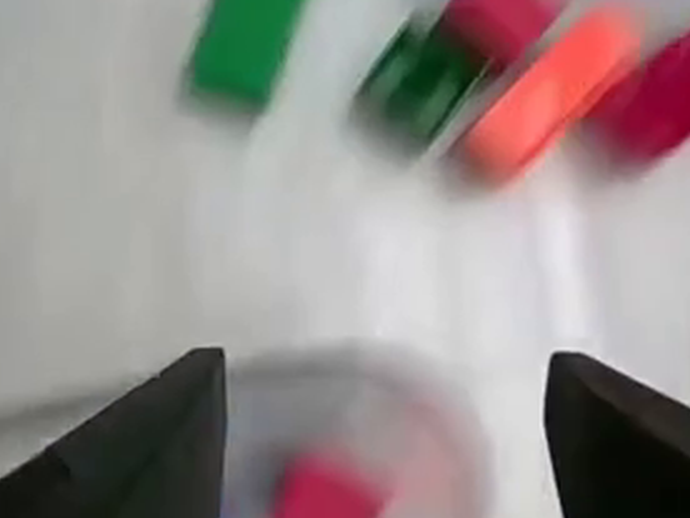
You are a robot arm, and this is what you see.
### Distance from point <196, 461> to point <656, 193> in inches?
10.1 in

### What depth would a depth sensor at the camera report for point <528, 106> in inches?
10.4 in

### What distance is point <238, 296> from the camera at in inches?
11.0 in

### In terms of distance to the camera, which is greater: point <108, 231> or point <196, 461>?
point <108, 231>

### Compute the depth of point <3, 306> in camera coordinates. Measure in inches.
10.7 in

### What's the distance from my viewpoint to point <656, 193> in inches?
11.8 in

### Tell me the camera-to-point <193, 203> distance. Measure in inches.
11.1 in

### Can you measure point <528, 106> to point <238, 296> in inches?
4.6 in

